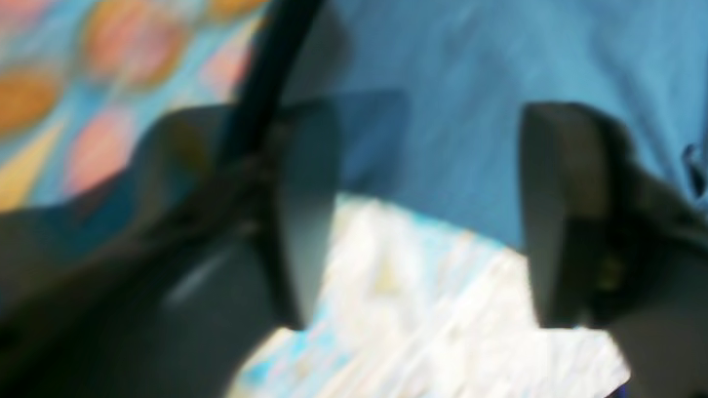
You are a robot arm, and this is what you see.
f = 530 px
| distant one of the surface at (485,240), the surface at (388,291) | the surface at (485,240) |
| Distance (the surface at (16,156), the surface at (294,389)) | 9 cm |
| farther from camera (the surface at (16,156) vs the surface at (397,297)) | the surface at (397,297) |
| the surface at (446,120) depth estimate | 15 cm |
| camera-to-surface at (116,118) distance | 9 cm |
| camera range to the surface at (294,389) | 14 cm |
